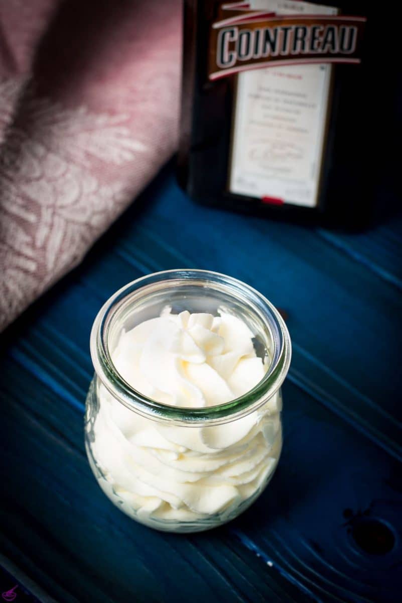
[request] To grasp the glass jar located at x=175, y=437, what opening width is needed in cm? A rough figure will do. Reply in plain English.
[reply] 7 centimetres, roughly.
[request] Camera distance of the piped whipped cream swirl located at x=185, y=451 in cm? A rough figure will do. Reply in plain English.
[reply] 35 centimetres from the camera.
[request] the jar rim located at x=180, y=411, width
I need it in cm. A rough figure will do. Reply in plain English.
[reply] About 7 centimetres.
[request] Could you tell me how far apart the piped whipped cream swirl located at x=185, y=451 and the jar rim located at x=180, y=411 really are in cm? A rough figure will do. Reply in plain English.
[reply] They're about 2 centimetres apart.
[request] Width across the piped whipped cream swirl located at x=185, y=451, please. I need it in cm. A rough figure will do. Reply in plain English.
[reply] That'd be about 6 centimetres.
